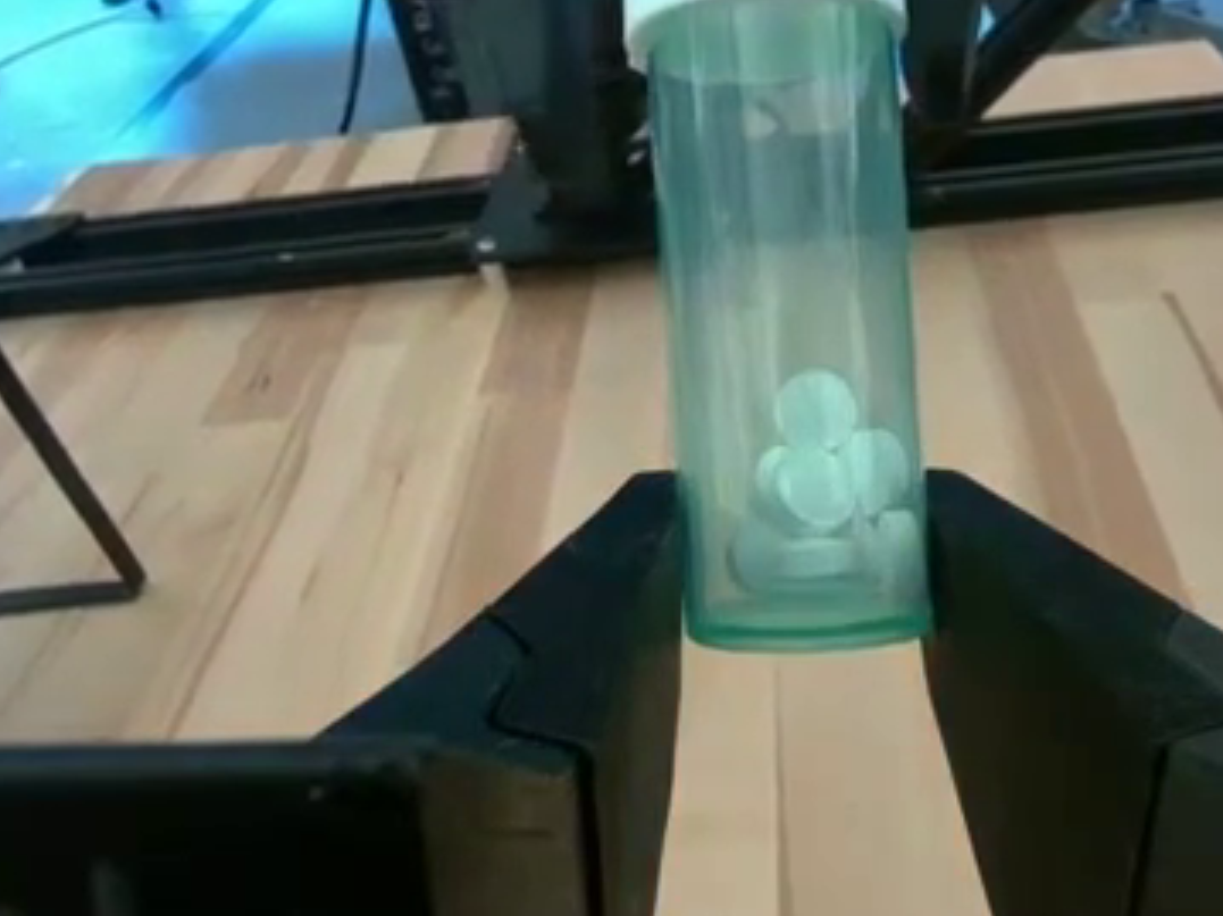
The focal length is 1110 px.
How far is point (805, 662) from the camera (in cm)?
35.6
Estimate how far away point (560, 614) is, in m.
0.07
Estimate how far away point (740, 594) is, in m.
0.10
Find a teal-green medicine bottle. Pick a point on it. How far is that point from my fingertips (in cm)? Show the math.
Where the fingertips would meet: at (795, 527), depth ≈ 11.0 cm
Teal-green medicine bottle: at (768, 22), depth ≈ 10.1 cm
Forward = object depth − fingertip depth = 10.1 − 11.0 = -0.9 cm
Right of the fingertips ≈ -0.3 cm
Down from the fingertips ≈ -4.8 cm
Total distance = √(forward² + right² + down²) = √((-0.9)² + (-0.3)² + (-4.8)²) = 4.9 cm
